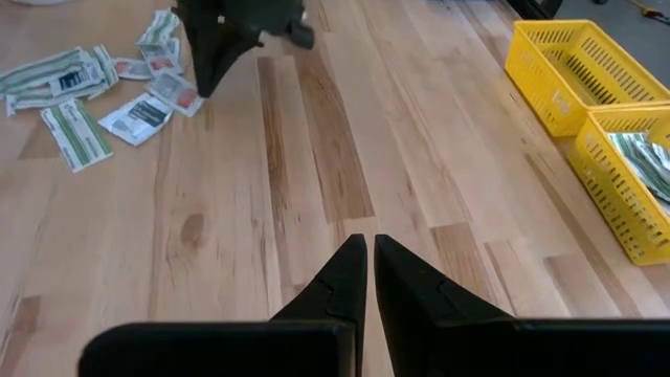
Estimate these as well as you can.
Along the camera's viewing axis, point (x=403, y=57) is 43.2 centimetres out.
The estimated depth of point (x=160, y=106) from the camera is 34.0 centimetres.
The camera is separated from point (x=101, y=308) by 23.3 centimetres.
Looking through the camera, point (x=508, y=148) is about 36.1 centimetres away.
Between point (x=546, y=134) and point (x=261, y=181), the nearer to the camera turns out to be point (x=261, y=181).
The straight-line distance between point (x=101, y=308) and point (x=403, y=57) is 40.4 centimetres.
